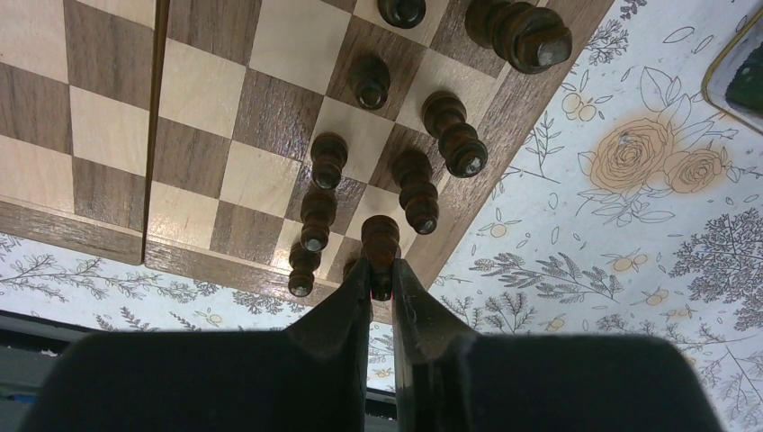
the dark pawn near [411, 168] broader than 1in no
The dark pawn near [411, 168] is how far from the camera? approximately 0.160m
